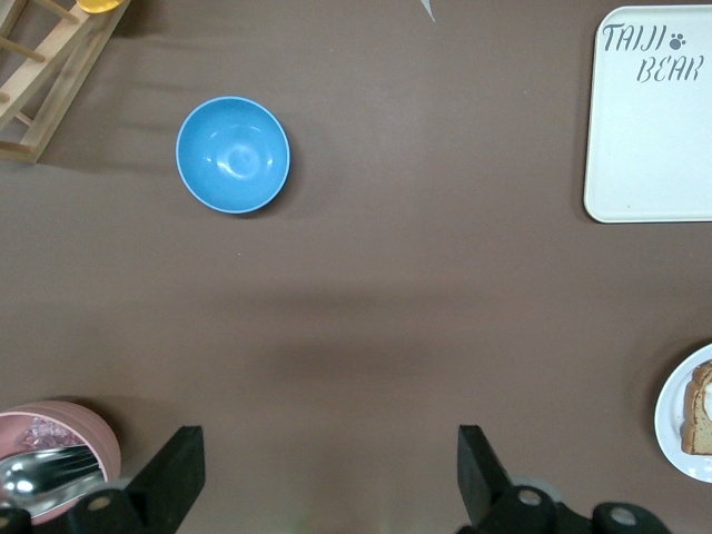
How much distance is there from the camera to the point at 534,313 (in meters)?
0.600

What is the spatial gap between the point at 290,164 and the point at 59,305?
1.235ft

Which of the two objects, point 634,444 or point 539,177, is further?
point 634,444

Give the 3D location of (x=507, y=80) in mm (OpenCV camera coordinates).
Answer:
(189, -244, 547)

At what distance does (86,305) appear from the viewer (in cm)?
59.1

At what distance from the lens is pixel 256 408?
62.0 centimetres

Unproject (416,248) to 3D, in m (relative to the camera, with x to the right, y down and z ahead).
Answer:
(0.077, -0.031, 0.583)

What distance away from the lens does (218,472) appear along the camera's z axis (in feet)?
2.089

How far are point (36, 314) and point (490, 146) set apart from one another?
65.9 centimetres

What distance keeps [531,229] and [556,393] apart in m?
0.243

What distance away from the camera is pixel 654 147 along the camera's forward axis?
56.2cm

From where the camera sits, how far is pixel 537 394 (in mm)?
621

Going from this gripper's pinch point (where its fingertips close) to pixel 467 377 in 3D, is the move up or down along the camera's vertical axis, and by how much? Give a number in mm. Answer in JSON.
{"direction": "down", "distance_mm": 89}

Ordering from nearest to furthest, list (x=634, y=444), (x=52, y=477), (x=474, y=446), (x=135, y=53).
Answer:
1. (x=474, y=446)
2. (x=135, y=53)
3. (x=52, y=477)
4. (x=634, y=444)

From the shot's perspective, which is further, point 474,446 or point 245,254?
point 245,254

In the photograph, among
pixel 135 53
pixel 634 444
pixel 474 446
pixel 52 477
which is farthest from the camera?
pixel 634 444

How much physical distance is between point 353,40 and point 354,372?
17.25 inches

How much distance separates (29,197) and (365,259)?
1.486 feet

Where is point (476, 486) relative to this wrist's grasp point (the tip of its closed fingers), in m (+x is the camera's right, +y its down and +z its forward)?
(0.044, 0.000, -0.041)

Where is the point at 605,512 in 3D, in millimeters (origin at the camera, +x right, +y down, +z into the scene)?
(56, 54, 97)

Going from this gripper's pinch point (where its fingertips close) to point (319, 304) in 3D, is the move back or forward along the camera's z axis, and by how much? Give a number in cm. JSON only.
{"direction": "forward", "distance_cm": 43.0}

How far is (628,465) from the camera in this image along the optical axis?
64.3 centimetres

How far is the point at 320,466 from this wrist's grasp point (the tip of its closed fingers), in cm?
52.6

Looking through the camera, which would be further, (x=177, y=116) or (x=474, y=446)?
(x=177, y=116)

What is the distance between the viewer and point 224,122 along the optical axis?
1.725ft

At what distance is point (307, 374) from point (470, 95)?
434 mm

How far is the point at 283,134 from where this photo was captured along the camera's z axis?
0.511 metres
